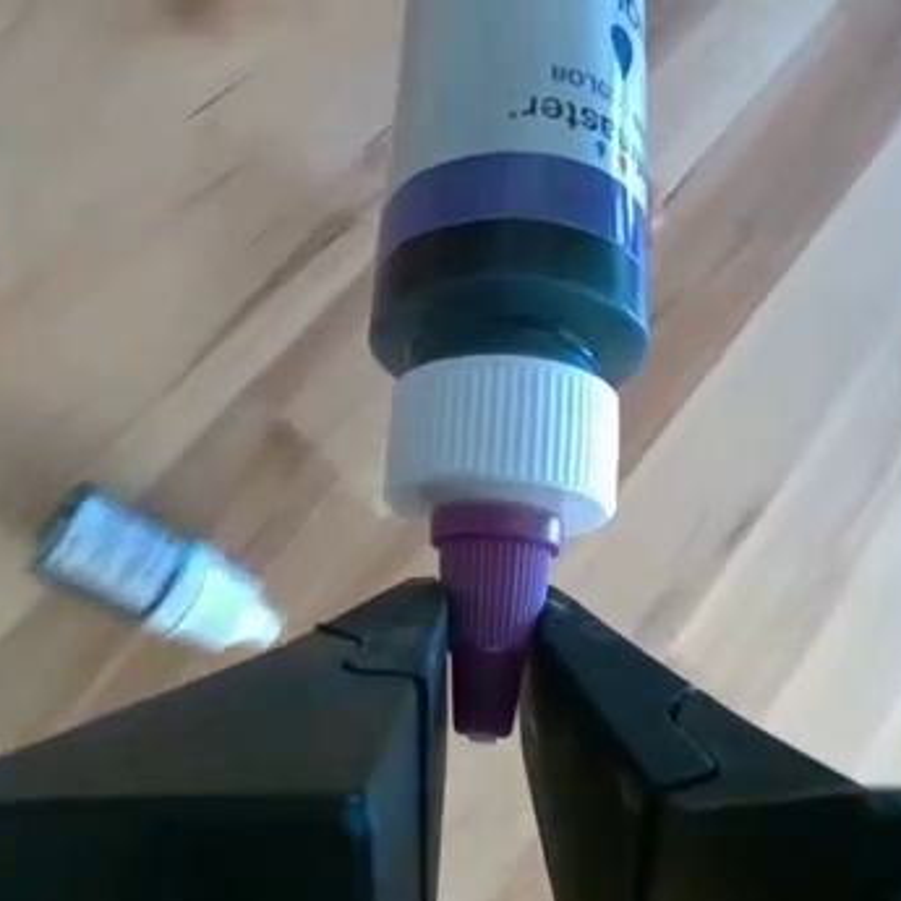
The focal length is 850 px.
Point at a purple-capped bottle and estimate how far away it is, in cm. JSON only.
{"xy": [510, 285], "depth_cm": 9.3}
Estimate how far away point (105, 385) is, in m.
0.16
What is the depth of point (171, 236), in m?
0.17
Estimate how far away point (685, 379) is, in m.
0.23
